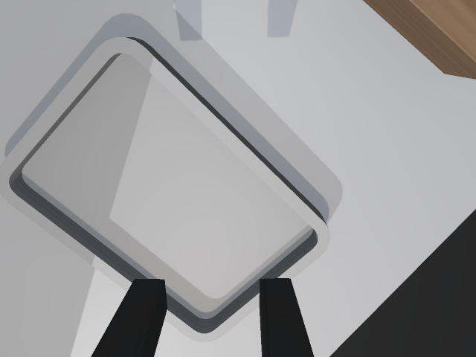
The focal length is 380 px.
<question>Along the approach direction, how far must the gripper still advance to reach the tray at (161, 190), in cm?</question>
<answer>~10.7cm</answer>
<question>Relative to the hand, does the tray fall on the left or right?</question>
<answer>Left</answer>
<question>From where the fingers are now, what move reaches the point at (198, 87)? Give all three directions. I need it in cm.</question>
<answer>Left: 1.5cm, up: 4.4cm, forward: 11.1cm</answer>
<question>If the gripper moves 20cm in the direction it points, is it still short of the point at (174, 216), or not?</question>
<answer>No</answer>
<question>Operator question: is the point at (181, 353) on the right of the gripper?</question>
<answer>No</answer>
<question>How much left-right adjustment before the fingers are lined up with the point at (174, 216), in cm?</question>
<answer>Left: 3.1cm</answer>
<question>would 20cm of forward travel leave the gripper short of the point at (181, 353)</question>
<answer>No</answer>
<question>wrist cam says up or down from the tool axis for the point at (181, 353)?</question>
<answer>Down</answer>
